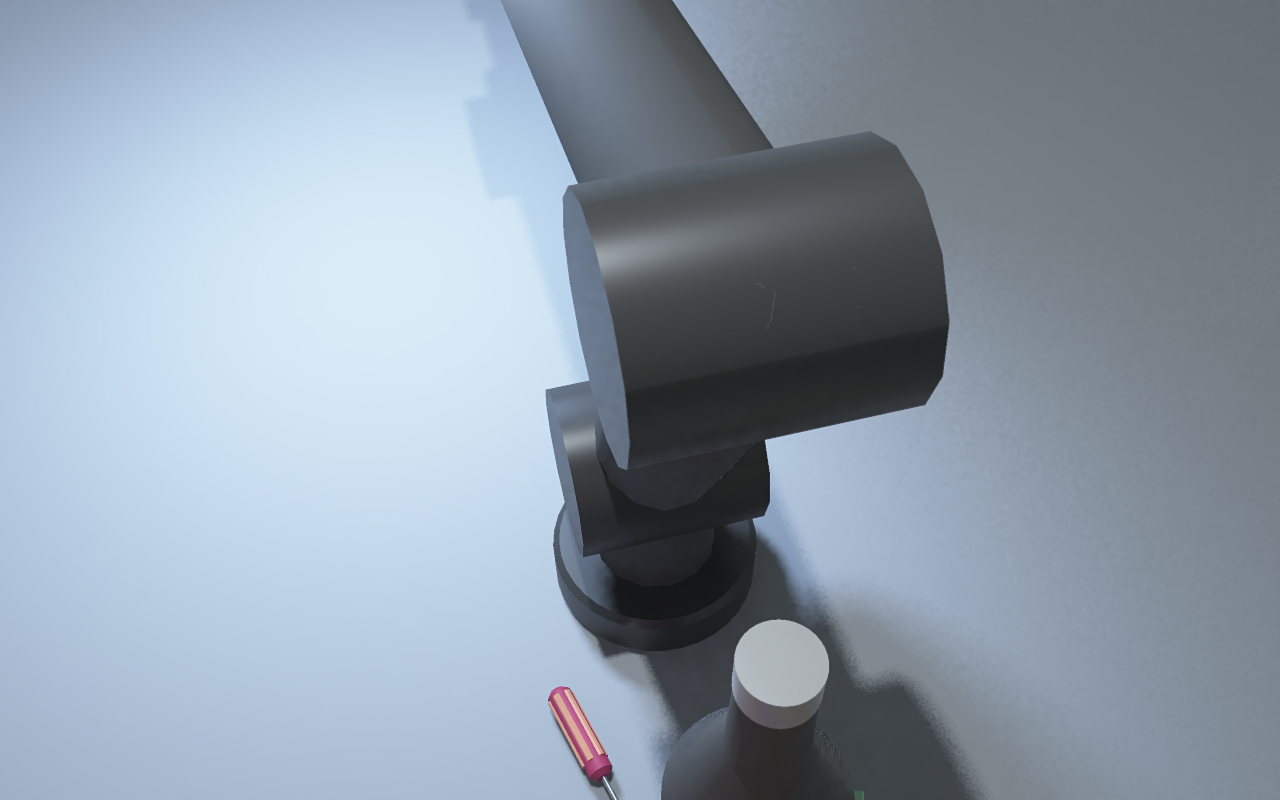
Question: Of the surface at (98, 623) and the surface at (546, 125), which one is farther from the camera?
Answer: The surface at (546, 125) is farther.

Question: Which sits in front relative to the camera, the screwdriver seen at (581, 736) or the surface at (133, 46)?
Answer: The nearer one is the screwdriver seen at (581, 736).

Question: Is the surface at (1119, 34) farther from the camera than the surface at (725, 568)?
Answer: Yes

